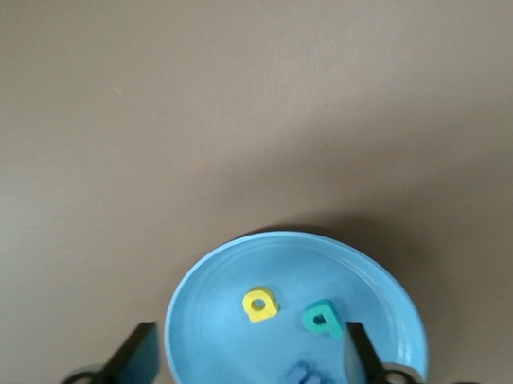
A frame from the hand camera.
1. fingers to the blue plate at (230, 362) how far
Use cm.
16.3
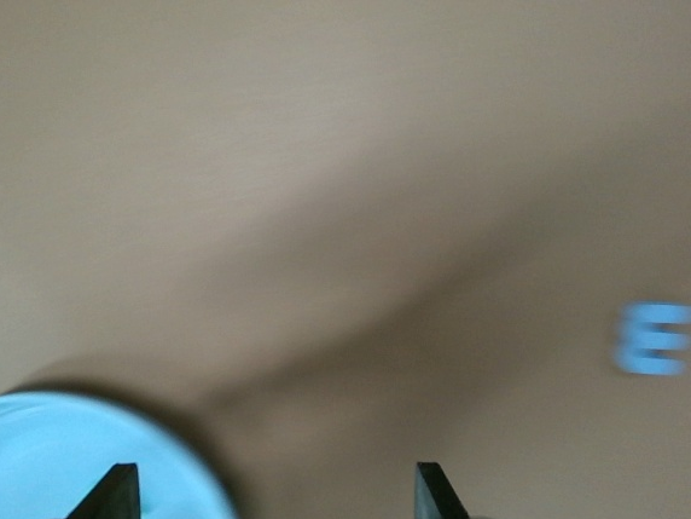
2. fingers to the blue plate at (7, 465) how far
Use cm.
19.4
